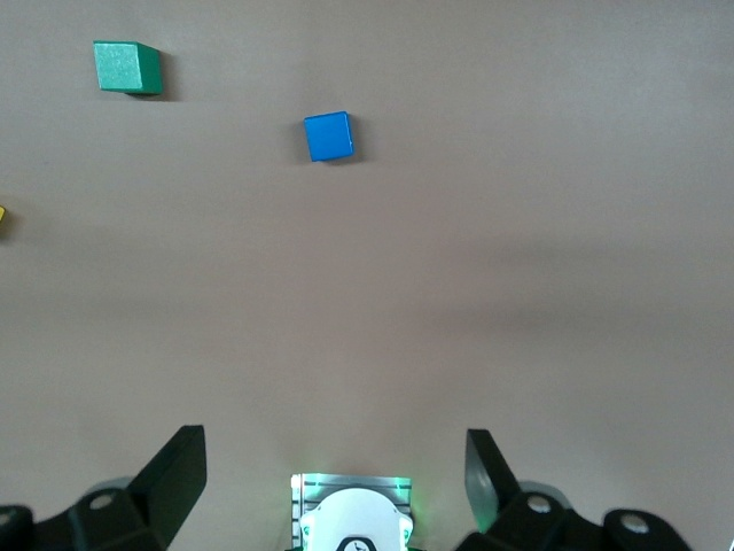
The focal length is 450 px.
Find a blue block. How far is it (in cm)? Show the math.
Pixel: (327, 131)
Opposite edges: (325, 113), (333, 159)
Span in pixels = sqrt((333 - 325)^2 + (159 - 113)^2) = 47 px
Real span: about 5.1 cm
Distance = focal length * real span / span in pixels = 450 * 5.1 / 47 = 48.8 cm
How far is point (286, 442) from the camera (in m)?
0.70
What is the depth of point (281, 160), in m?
0.56
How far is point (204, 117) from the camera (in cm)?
54.8
